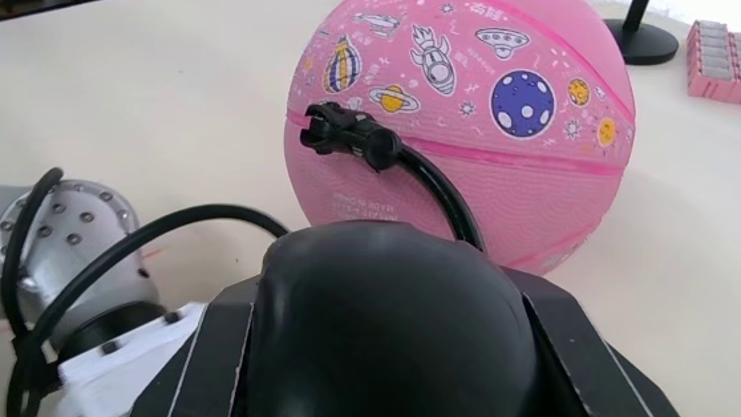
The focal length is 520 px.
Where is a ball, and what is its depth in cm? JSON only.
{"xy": [474, 55], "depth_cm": 20.0}
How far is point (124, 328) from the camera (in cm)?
20.6
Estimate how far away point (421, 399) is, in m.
0.06
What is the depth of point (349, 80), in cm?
21.5
